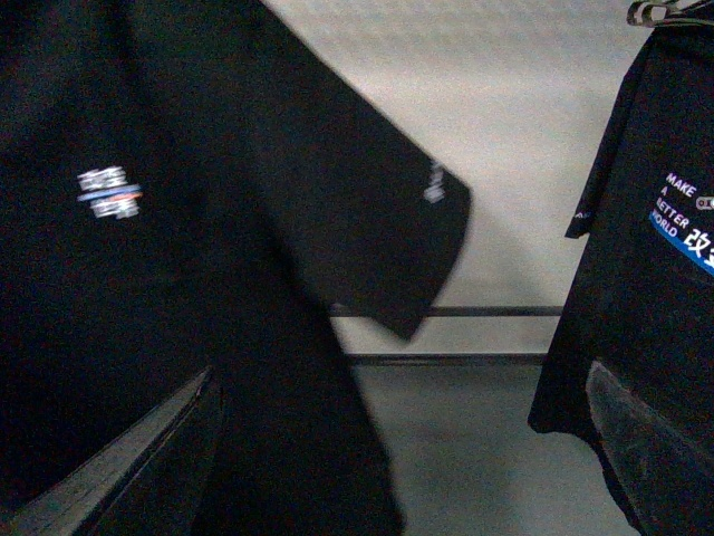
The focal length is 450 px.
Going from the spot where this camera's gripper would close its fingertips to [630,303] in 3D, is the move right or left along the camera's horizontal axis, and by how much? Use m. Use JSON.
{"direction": "right", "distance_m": 0.443}

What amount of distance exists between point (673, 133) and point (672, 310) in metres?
0.252

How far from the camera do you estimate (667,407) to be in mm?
81

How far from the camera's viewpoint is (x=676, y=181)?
2.009 feet

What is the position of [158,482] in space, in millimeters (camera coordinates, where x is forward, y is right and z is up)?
(75, -34, -36)

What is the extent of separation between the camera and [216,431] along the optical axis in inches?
3.86

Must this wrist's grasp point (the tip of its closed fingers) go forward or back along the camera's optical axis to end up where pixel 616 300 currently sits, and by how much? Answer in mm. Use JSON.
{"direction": "forward", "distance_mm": 660}

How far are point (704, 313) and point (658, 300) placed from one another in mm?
77

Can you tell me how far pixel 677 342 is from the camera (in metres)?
0.642

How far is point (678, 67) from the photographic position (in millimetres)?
588

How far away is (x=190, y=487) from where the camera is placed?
85 mm

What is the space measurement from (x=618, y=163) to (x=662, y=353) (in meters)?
0.299

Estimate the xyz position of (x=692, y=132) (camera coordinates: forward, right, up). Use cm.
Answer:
(58.3, 44.4, 18.7)

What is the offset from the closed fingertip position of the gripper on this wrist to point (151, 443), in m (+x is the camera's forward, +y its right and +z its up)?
(-0.026, -0.043, -0.006)

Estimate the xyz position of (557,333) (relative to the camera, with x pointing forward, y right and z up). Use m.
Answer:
(0.865, 0.391, -0.117)

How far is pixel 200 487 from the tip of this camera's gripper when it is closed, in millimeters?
46

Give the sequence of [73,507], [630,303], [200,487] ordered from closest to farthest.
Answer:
[73,507] → [200,487] → [630,303]

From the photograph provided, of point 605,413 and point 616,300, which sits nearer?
point 605,413

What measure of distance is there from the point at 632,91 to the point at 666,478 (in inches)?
28.57

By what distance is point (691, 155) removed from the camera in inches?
23.06

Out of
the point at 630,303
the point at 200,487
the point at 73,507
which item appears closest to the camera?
the point at 73,507

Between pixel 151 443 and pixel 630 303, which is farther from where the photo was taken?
pixel 630 303

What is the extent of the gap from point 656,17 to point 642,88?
89mm

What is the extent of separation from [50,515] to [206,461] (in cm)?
3.3

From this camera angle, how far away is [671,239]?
24.82 inches

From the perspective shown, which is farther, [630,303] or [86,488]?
[630,303]

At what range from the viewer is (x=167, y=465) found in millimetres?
77
